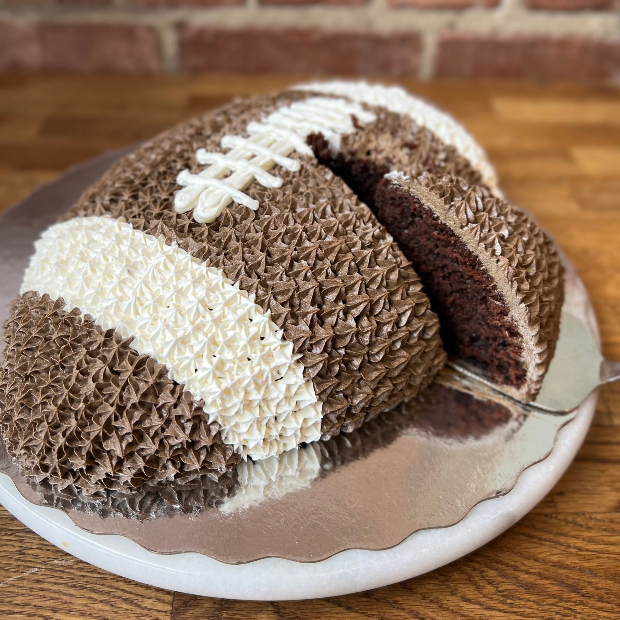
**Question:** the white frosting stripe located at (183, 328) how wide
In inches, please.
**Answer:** ~2 in

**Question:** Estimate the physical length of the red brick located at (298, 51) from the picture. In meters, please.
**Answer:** ~0.20 m

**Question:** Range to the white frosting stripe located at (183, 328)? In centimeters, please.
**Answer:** ~44 cm

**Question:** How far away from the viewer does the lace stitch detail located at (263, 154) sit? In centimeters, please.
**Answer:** ~49 cm

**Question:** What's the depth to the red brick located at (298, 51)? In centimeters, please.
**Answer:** ~81 cm

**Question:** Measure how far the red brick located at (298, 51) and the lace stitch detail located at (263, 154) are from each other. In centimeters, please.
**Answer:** ~35 cm

